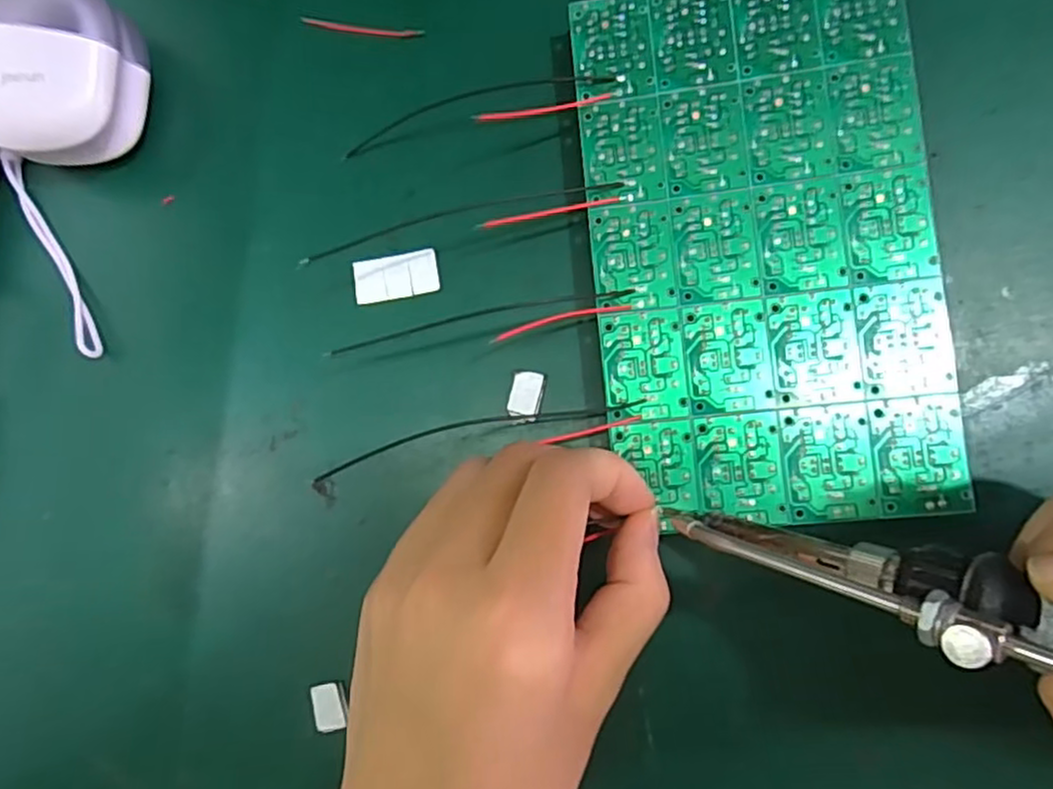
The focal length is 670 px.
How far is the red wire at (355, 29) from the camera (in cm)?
24.6
